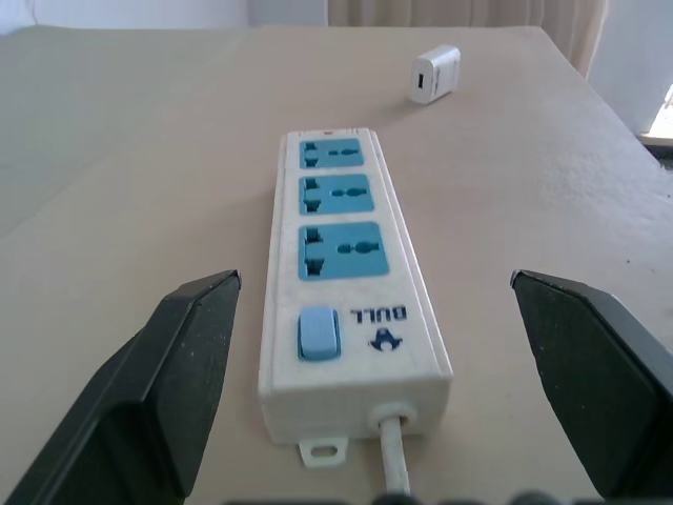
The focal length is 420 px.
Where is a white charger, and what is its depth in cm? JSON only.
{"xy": [435, 68], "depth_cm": 33.5}
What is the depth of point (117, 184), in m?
0.270
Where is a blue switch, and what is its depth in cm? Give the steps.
Pixel: (319, 339)
Edge pixels: (299, 333), (339, 333)
Size in pixels = 339 − 299 = 40 px
Physical size ≈ 1.1 cm
Depth = focal length × physical size ÷ size in pixels = 420 × 1.1 ÷ 40 = 11.6 cm
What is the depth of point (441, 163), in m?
0.273
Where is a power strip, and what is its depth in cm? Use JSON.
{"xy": [353, 360], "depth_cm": 11.3}
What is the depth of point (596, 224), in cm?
21.3
